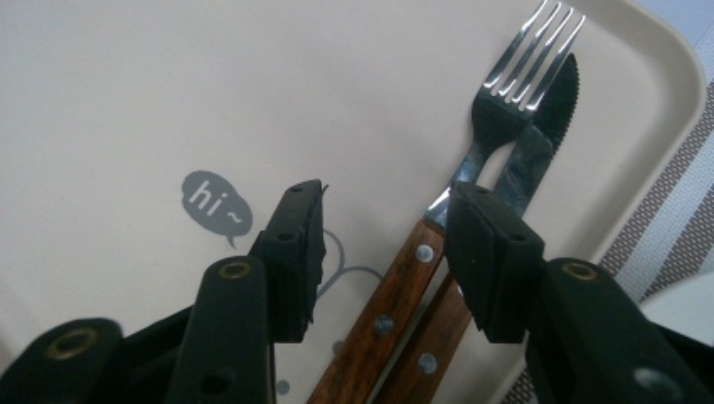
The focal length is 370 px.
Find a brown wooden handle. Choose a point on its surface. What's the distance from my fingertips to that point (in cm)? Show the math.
Where the fingertips would meet: pixel (385, 223), depth ≈ 11.2 cm
Brown wooden handle: pixel (346, 386), depth ≈ 11.0 cm
Ahead = object depth − fingertip depth = 11.0 − 11.2 = -0.2 cm
Right of the fingertips ≈ -1.2 cm
Down from the fingertips ≈ 4.9 cm
Total distance = √(ahead² + right² + down²) = √((-0.2)² + (-1.2)² + 4.9²) = 5.0 cm
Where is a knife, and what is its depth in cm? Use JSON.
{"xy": [410, 386], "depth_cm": 11.0}
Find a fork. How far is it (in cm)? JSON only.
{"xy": [502, 120], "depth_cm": 14.6}
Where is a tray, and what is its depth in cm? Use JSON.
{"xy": [271, 95], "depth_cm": 14.8}
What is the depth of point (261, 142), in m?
0.14
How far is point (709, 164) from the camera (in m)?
0.15
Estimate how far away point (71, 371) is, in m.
0.05
